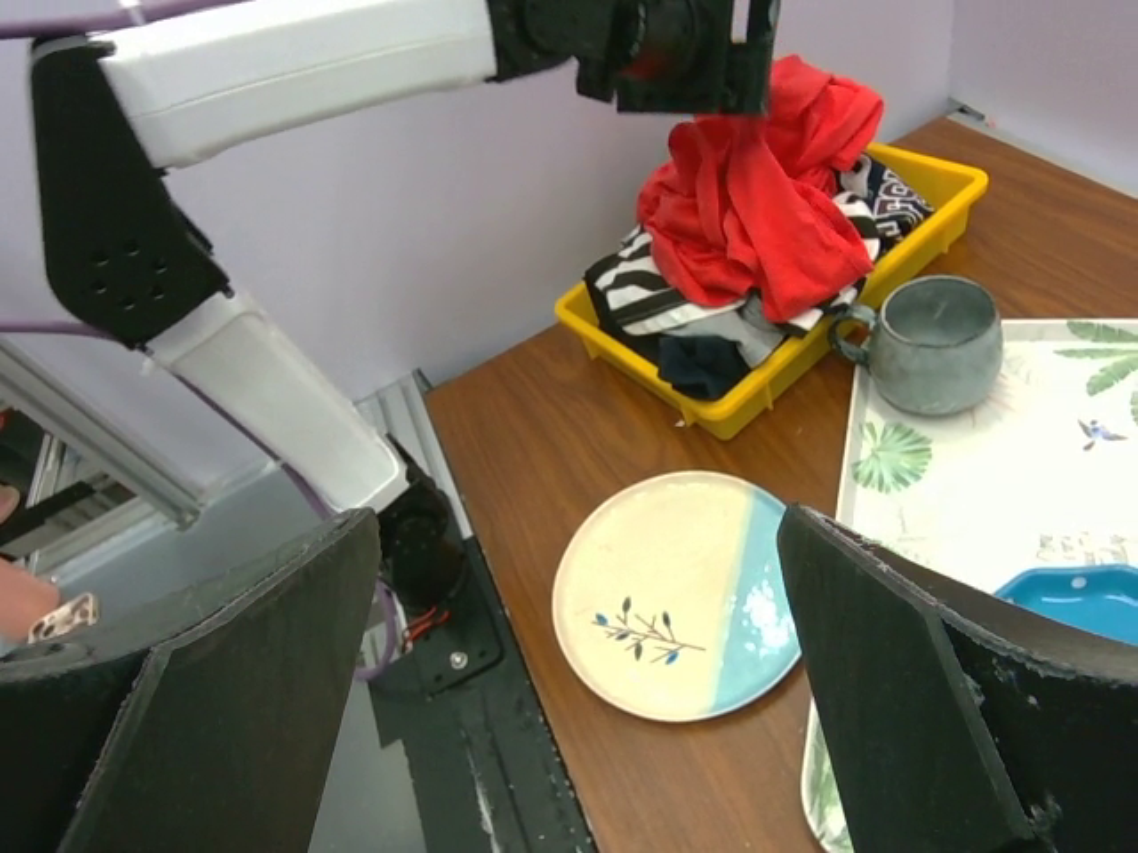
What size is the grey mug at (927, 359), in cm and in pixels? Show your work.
Real size ≈ 10.7 cm
Opposite edges: (898, 288), (949, 413)
Size in the image = sqrt((949 - 898)^2 + (413 - 288)^2) = 135 px
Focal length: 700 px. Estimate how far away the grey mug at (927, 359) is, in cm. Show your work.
Distance = focal length * real size / size in the image = 700 * 10.7 / 135 = 55.5 cm
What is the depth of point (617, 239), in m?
0.81
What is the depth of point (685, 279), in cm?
60.3
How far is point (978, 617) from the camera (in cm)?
8.5
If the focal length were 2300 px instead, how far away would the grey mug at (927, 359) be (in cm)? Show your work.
Distance = focal length * real size / size in the image = 2300 * 10.7 / 135 = 182.3 cm
